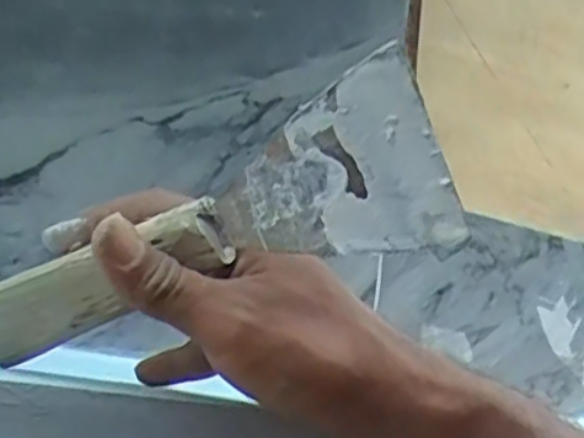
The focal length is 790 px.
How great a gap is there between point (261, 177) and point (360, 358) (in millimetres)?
75

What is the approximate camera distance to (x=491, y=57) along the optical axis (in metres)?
0.900

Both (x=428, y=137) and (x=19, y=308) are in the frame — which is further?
(x=19, y=308)

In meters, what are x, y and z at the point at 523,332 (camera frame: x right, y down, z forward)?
(0.218, 0.107, 0.753)

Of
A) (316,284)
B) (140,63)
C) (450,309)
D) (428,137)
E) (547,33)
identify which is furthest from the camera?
(547,33)

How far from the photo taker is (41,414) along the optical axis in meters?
0.278

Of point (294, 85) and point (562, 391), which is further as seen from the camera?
point (562, 391)

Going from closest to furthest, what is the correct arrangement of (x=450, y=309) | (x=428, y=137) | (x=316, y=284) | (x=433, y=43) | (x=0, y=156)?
(x=428, y=137)
(x=316, y=284)
(x=0, y=156)
(x=450, y=309)
(x=433, y=43)

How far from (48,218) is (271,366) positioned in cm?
32.9

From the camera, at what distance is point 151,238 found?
0.296 metres

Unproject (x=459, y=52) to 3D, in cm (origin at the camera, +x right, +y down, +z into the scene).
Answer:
(18.2, -18.2, 87.1)

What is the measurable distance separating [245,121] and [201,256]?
0.347 metres

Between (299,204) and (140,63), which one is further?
(140,63)

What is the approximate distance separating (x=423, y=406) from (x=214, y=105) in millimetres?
379

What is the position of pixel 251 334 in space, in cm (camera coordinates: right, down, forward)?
(-1.4, 4.0, 27.7)

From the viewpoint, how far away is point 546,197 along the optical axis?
942 millimetres

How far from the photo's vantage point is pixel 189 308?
28.0cm

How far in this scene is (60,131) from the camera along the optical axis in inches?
21.41

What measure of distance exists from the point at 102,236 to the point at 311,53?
42.1cm

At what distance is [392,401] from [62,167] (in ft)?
1.138

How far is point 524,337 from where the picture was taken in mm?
752

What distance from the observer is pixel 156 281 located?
279mm

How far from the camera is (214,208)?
0.298 m
